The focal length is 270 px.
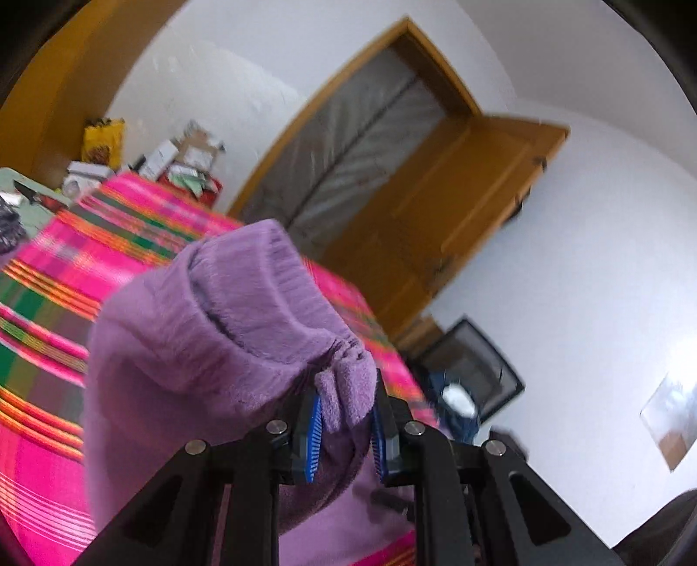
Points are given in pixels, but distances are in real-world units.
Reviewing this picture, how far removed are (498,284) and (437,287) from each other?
0.39 m

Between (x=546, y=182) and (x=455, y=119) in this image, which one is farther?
(x=455, y=119)

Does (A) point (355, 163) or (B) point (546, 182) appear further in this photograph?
(A) point (355, 163)

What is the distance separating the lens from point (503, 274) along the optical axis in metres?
1.18

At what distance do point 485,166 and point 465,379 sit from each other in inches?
41.29

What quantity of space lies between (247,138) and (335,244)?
1.07 meters

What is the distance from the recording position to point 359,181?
1745 millimetres

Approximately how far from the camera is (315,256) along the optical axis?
79.75 inches

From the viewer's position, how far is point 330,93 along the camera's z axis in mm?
1051

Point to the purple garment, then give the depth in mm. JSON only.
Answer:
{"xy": [209, 340], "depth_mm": 100}

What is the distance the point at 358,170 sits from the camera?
1.69m

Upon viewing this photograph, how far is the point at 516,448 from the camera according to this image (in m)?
0.18

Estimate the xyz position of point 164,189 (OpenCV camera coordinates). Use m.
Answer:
(-0.413, -0.265, 0.462)

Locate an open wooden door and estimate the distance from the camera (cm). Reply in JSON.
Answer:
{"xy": [458, 205], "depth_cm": 116.2}

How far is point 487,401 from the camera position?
905 millimetres

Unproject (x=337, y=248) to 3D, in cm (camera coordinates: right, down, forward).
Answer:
(-5.6, -41.4, 190.9)

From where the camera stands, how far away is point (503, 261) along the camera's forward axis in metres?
1.20

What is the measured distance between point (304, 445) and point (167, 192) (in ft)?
2.08

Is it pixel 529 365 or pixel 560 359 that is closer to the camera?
pixel 560 359
